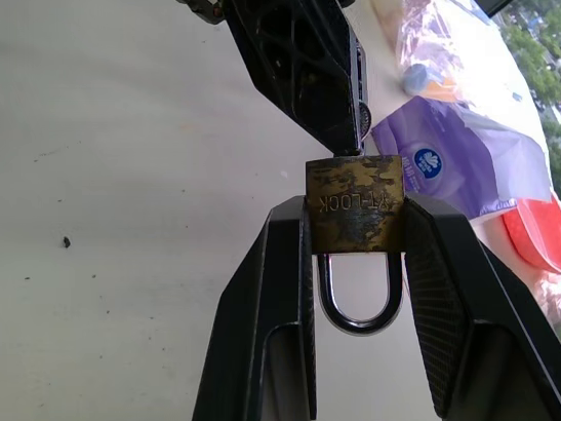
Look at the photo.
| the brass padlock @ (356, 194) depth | 9.7 centimetres |
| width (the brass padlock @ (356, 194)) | 2.3 centimetres |
